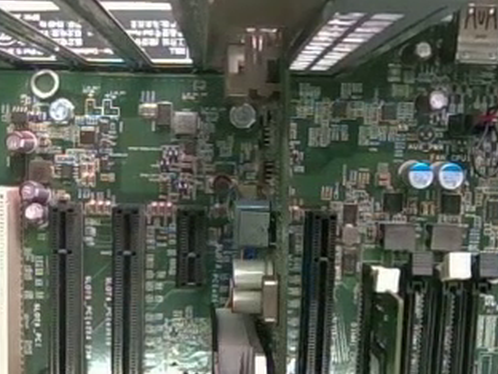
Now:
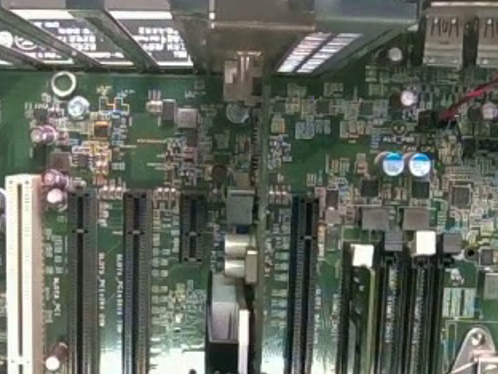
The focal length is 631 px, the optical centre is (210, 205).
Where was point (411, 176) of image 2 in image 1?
[440, 189]
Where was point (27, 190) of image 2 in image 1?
[2, 205]
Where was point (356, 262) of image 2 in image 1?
[380, 288]
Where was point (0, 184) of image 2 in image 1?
out of view
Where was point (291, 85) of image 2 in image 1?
[303, 85]
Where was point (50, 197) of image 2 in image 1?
[29, 212]
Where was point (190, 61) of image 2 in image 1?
[189, 58]
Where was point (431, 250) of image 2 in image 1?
[466, 273]
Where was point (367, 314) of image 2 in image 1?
[394, 347]
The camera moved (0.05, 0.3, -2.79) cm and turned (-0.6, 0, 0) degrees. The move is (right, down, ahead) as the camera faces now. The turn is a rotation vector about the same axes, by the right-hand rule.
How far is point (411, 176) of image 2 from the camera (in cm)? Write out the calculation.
Same point in image 1: (440, 189)
Lens distortion: small
With the camera's turn undone = (440, 189) rotated by (0.6, 0, 0) degrees = (440, 182)
Disparity in x = 440 - 411 = 29 px
Pixels from centre = 440 - 210 = 230 px
Depth = (focal length * move right - pixels from centre * move ahead) / disparity = (631 * 0.05 - 230 * (-2.79)) / 29 = (31.55 - (-641.7)) / 29 = 673.25 / 29 = 23.2 cm
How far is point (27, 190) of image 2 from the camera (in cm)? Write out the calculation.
Same point in image 1: (2, 205)
Lens distortion: small
With the camera's turn undone = (2, 205) rotated by (0.6, 0, 0) degrees = (2, 198)
Disparity in x = 2 - 27 = -25 px
Pixels from centre = 2 - 210 = -208 px
Depth = (focal length * move right - pixels from centre * move ahead) / disparity = (631 * 0.05 - (-208) * (-2.79)) / (-25) = (31.55 - 580.32) / (-25) = -548.77 / (-25) = 22.0 cm
